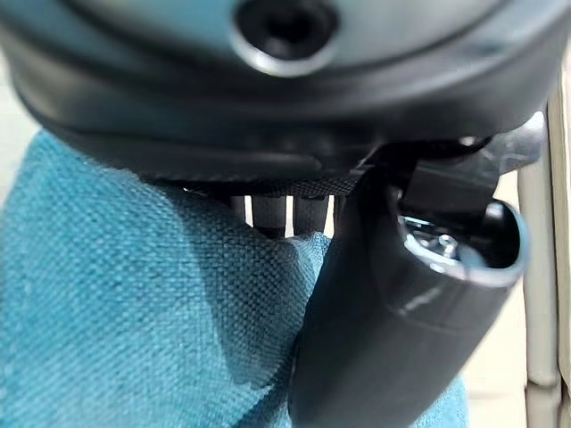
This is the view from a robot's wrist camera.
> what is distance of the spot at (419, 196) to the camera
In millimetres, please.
Around 62 millimetres
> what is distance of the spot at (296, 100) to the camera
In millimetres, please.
Around 49 millimetres
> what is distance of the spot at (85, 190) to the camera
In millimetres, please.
Around 68 millimetres
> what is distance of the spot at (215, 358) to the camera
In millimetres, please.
Around 72 millimetres
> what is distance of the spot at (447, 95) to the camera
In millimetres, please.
Around 49 millimetres
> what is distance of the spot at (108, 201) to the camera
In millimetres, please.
Around 68 millimetres
